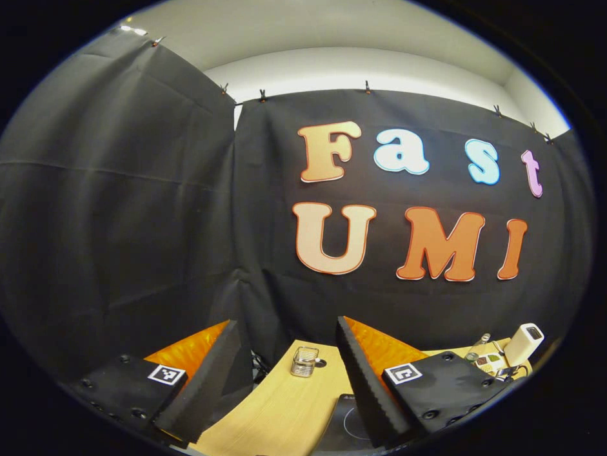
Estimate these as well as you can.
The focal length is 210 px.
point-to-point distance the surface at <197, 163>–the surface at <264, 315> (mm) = 830
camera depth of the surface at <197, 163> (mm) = 663
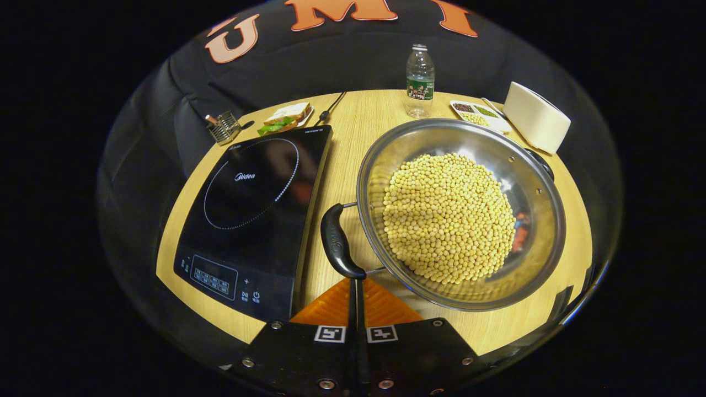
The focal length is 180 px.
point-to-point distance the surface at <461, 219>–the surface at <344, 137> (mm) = 272
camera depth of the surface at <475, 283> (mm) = 143
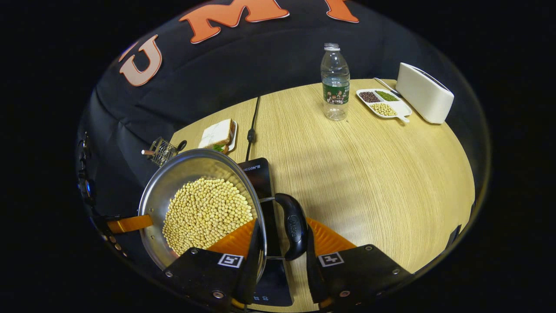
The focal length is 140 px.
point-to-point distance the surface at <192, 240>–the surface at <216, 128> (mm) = 313
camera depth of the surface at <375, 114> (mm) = 275
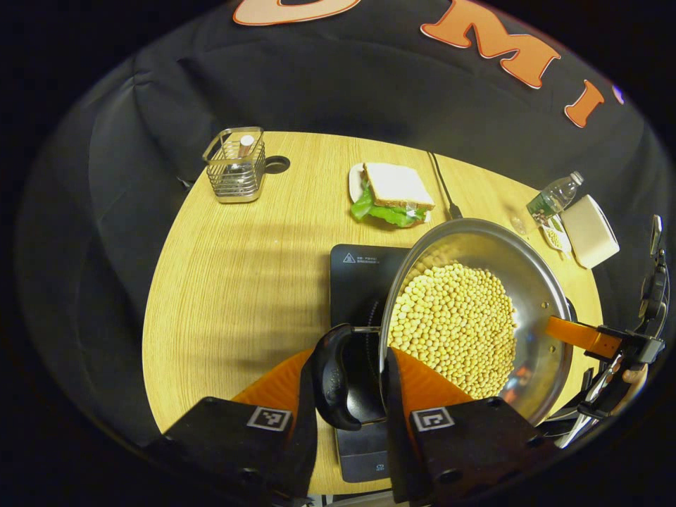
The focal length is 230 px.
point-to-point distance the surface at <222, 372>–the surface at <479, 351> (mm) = 285
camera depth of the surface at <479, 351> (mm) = 182
